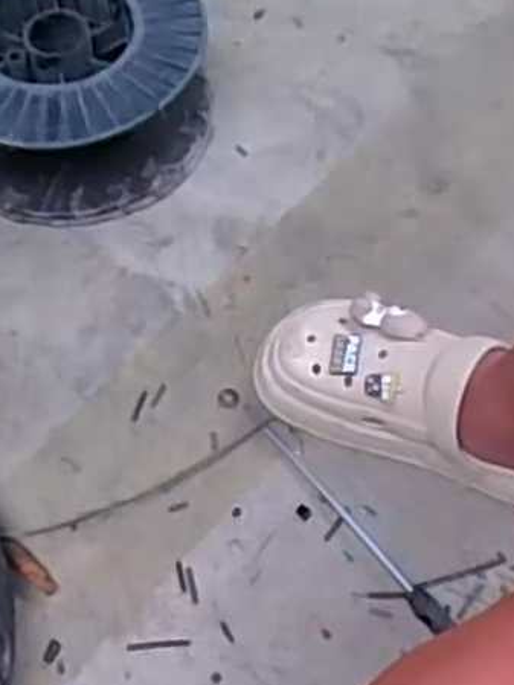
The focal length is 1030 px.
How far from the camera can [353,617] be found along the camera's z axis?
30.29 inches

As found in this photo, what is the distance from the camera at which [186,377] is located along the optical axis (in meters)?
0.88

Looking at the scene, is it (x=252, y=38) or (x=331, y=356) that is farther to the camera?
(x=252, y=38)

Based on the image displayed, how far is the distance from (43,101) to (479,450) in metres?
0.47

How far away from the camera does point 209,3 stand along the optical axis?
1151mm

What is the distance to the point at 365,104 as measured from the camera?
3.577 ft

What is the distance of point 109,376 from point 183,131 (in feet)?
0.90

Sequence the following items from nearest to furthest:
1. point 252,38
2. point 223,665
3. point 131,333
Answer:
point 223,665, point 131,333, point 252,38

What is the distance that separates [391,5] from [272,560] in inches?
27.24

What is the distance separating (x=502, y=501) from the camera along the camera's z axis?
82.6cm

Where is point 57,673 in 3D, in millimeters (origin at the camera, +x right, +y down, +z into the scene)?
(-145, 240, 741)

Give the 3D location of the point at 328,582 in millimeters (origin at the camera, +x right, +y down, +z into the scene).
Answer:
(54, 181, 784)

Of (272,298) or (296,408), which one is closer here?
(296,408)

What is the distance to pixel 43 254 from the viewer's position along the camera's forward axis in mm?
951

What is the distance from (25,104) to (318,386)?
1.161 feet

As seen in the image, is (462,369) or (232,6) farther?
(232,6)

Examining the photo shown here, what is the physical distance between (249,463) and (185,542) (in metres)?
0.08

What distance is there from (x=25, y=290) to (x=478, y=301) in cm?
41.0

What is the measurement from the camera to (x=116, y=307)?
918 mm

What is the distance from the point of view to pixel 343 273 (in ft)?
3.11

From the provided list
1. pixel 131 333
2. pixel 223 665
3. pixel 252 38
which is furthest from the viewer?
pixel 252 38

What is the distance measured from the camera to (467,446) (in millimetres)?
777

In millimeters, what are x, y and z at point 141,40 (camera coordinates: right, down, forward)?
(-105, -274, 931)
